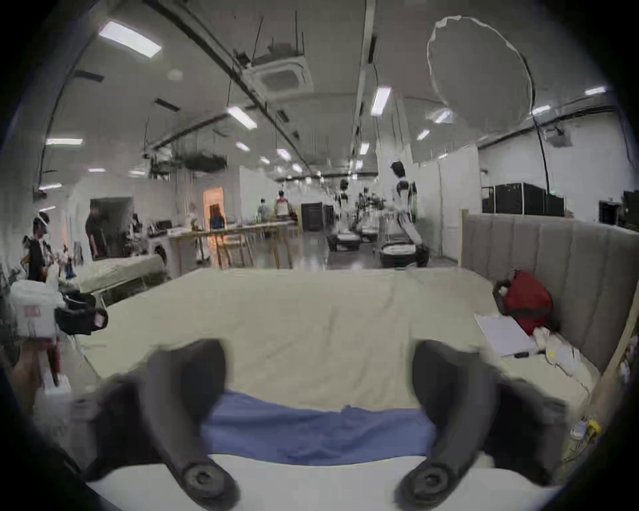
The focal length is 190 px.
If you measured straight from the surface at (427, 254) to the surface at (242, 237) with a ruler, what would you get (metres)? -> Around 3.00 metres
Depth reading at the surface at (427, 254) (metres)? -> Around 2.30 metres
How far does the surface at (210, 258) lie from the point of view of this shot (metres)? -> Around 4.10 metres
The surface at (419, 190) is how far from the camera (metres)? -> Around 3.50 metres
I want to know how far the surface at (360, 256) is from the surface at (223, 270). Measure in metres. -> Around 2.70 metres
is the surface at (360, 256) further away than 6 metres from cam -> No
